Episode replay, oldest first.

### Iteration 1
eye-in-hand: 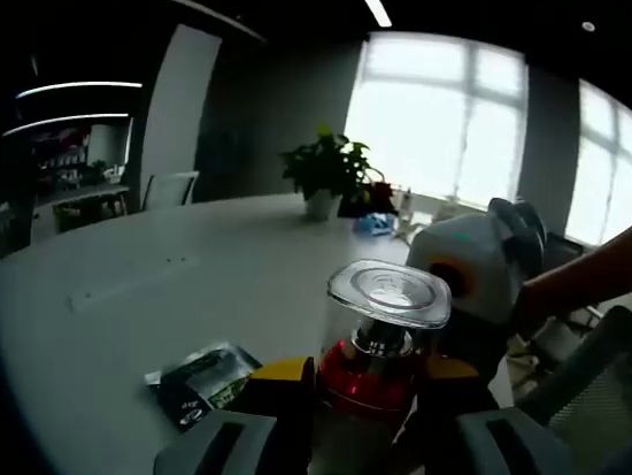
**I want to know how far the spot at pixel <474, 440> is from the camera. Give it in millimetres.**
36


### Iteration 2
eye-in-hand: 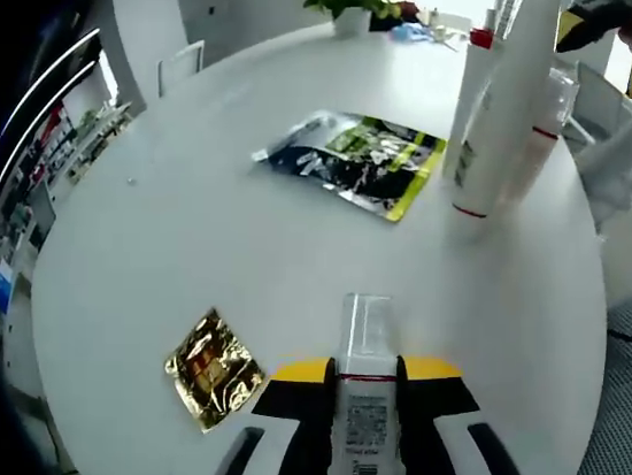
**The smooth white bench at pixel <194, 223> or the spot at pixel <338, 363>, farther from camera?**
smooth white bench at pixel <194, 223>

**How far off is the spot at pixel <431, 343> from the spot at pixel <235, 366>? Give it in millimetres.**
118

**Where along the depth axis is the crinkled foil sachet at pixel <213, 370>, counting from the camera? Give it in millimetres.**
130

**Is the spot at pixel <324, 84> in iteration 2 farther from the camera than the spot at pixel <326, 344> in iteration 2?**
Yes.

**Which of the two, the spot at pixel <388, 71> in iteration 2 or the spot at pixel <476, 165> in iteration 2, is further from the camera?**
spot at pixel <388, 71> in iteration 2

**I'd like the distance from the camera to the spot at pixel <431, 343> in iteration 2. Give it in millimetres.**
115

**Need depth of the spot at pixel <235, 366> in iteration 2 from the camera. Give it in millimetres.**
129

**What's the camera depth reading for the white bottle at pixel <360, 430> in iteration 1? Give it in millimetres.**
73

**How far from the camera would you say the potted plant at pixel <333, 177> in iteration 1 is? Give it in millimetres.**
868

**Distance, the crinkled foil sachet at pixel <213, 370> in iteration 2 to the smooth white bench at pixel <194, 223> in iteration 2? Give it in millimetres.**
129

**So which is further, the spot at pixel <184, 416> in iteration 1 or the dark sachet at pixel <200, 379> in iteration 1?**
dark sachet at pixel <200, 379> in iteration 1

